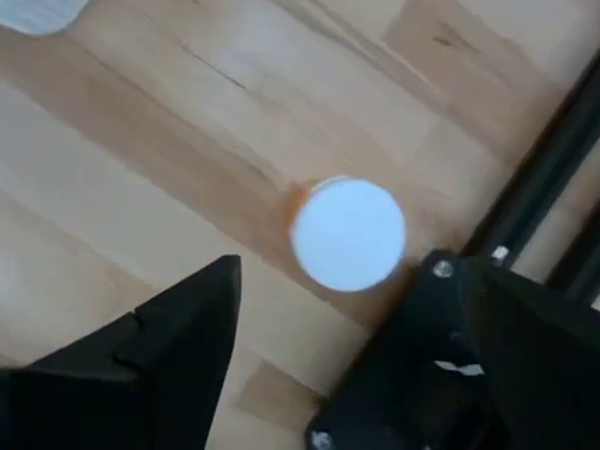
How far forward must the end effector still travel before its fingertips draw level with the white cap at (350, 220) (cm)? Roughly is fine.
8
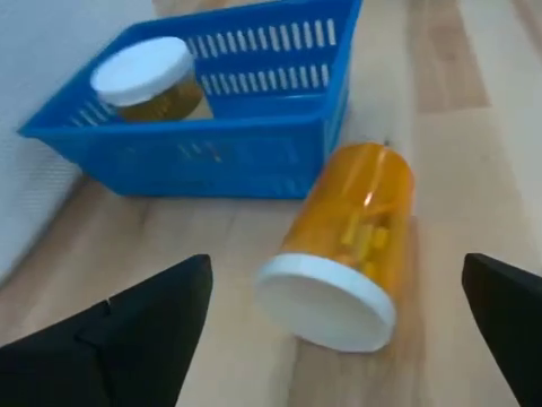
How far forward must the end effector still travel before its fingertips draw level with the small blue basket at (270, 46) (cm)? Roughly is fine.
15
